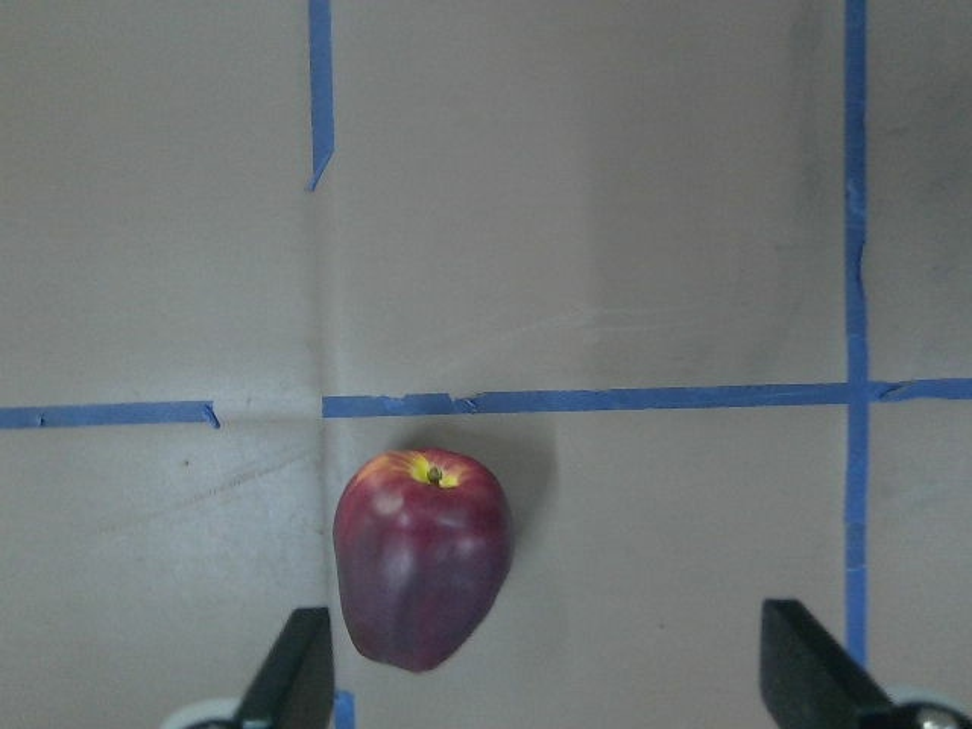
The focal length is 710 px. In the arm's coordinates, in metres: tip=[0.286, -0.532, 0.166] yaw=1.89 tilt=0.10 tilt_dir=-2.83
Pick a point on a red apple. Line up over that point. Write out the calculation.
Red apple: at (422, 532)
Spot straight below the gripper: (516, 484)
Offset right in the picture: about -0.039 m
Offset up in the picture: about -0.008 m
Picture right, in the arm's axes = (cos(yaw), sin(yaw)) = (cos(1.89), sin(1.89)) = (-0.314, 0.949)
Picture up, in the arm's axes = (-sin(yaw), cos(yaw)) = (-0.949, -0.314)
Move = offset right * picture right + offset up * picture up = -0.039 * (-0.314, 0.949) + (-0.008) * (-0.949, -0.314) = (0.020, -0.034) m
Goal = tip + move = (0.286, -0.532) + (0.020, -0.034) = (0.306, -0.566) m
Length of the move = sqrt(0.020^2 + (-0.034)^2) = 0.039 m
Already lined up (within 0.02 m)? 0.039 >= 0.02, so no
